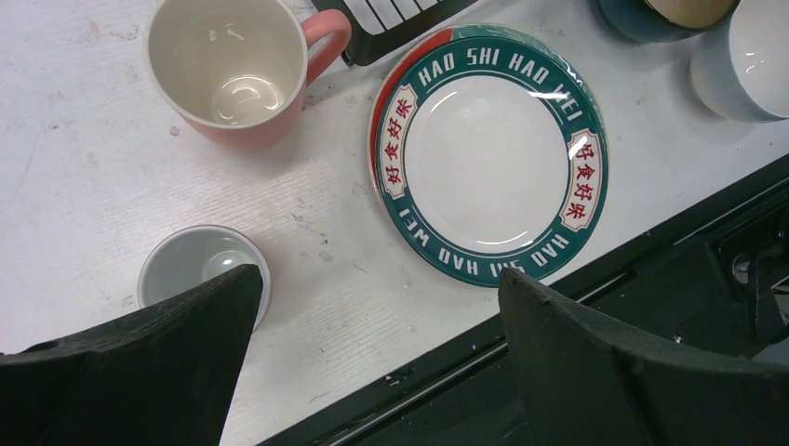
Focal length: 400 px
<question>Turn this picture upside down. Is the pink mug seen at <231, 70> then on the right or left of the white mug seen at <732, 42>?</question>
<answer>right</answer>
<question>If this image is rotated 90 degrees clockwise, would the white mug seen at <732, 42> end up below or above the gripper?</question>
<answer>below</answer>
